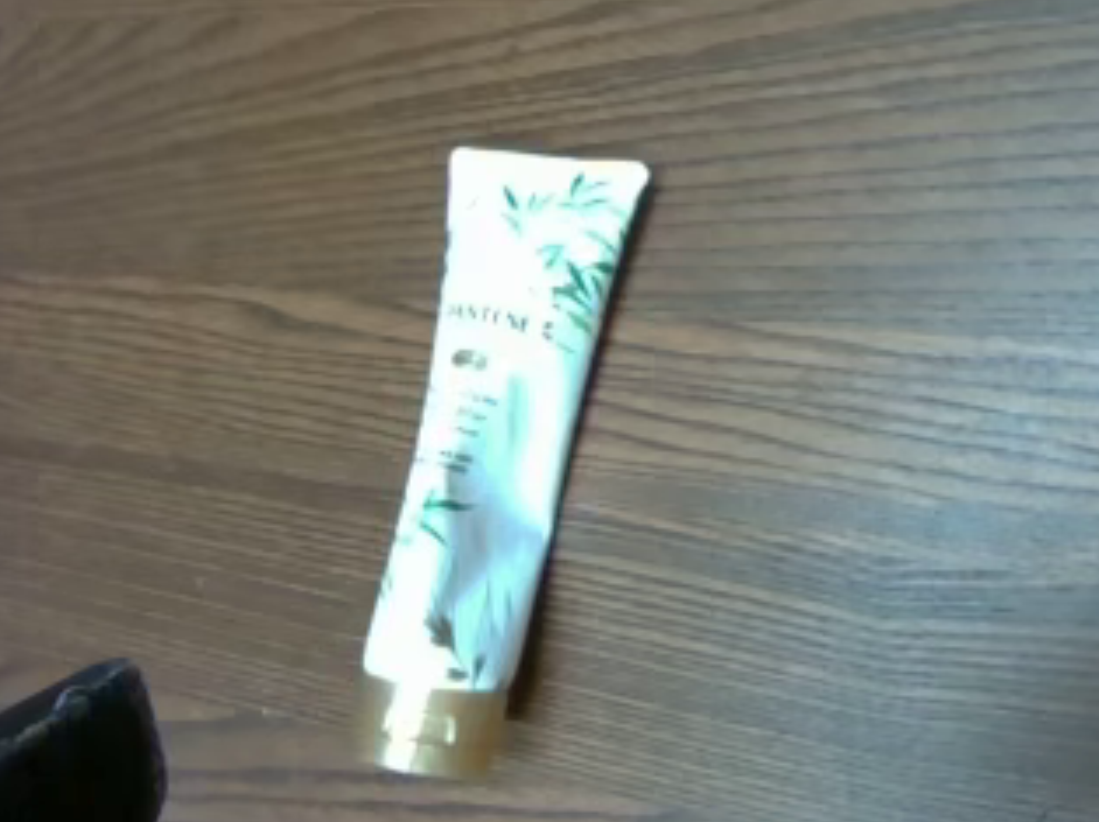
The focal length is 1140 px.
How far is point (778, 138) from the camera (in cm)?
40.1
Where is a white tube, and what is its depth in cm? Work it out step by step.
Pixel: (537, 208)
Edge pixels: (441, 774), (551, 158)
Span in pixels = √((551 - 441)² + (774 - 158)²) = 626 px
Physical span ≈ 20.8 cm
Distance from the camera = focal length · physical span / span in pixels = 1140 · 20.8 / 626 = 37.9 cm
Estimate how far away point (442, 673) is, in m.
0.35
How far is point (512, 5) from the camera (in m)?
0.45
